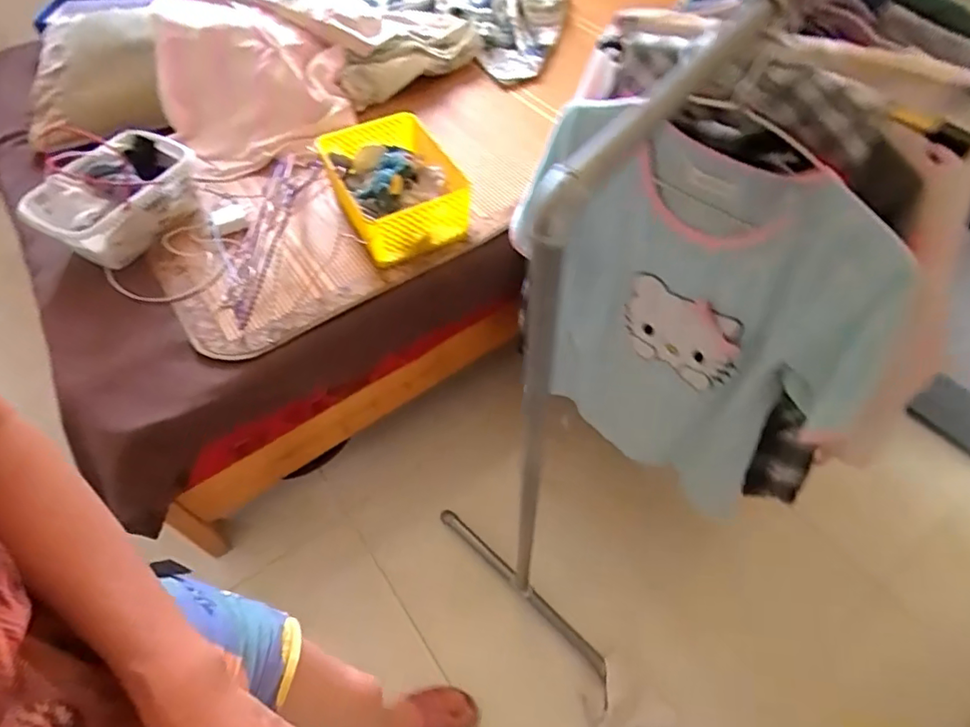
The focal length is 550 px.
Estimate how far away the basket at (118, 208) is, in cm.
104.7
